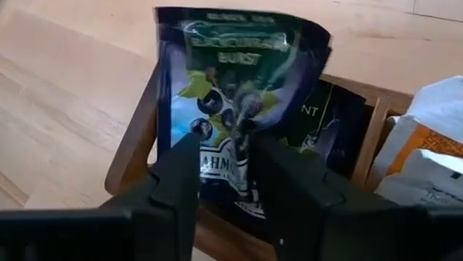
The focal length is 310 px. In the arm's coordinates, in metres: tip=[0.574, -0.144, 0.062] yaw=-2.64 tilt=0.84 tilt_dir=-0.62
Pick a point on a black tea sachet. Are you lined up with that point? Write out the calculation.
Black tea sachet: at (236, 101)
Going straight down, the gripper lands at: (229, 144)
Gap right in the picture: about 0.007 m
Gap up in the picture: about 0.011 m
Picture right, in the arm's axes = (cos(yaw), sin(yaw)) = (cos(-2.64), sin(-2.64)) = (-0.877, -0.481)
Picture up, in the arm's axes = (-sin(yaw), cos(yaw)) = (0.481, -0.877)
Move = gap right * picture right + gap up * picture up = 0.007 * (-0.877, -0.481) + 0.011 * (0.481, -0.877) = (-0.001, -0.013) m
Target = tip + move = (0.574, -0.144) + (-0.001, -0.013) = (0.573, -0.157) m
Distance to move = sqrt((-0.001)^2 + (-0.013)^2) = 0.013 m
Lined up (within 0.02 m)? 0.013 < 0.02, so yes
